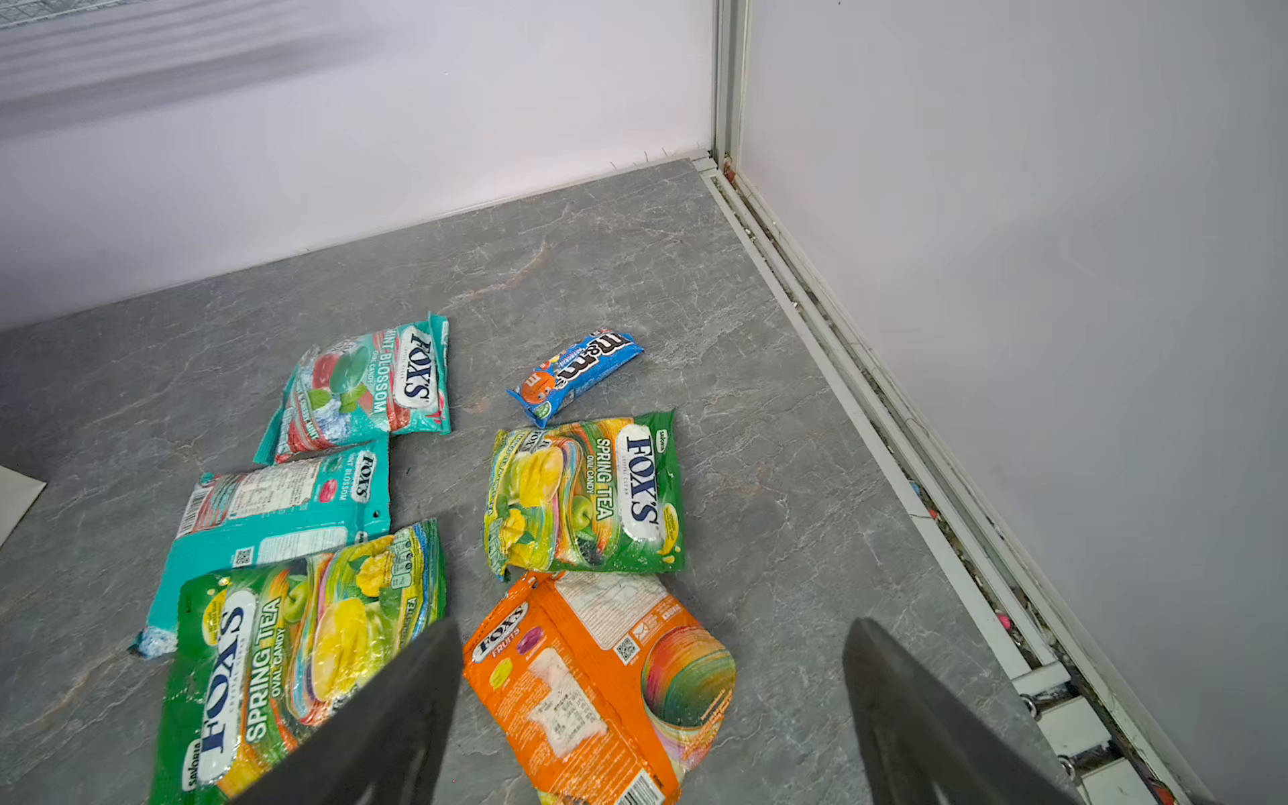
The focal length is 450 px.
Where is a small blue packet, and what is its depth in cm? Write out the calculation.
Location: (592, 359)
Edges: (524, 409), (624, 333)
Size in pixels = √((624 − 524)² + (409 − 333)²) = 126 px
True size ≈ 11.0 cm
Distance from the camera = focal length × true size ÷ size in pixels = 450 × 11.0 ÷ 126 = 39.3 cm
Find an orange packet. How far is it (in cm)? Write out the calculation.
Location: (601, 677)
Edges: (473, 688), (732, 688)
Size in pixels = 732 − 473 = 259 px
True size ≈ 15.8 cm
Distance from the camera = focal length × true size ÷ size in pixels = 450 × 15.8 ÷ 259 = 27.5 cm
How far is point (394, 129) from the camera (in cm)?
53.9
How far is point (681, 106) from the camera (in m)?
0.62
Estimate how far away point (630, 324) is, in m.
0.46
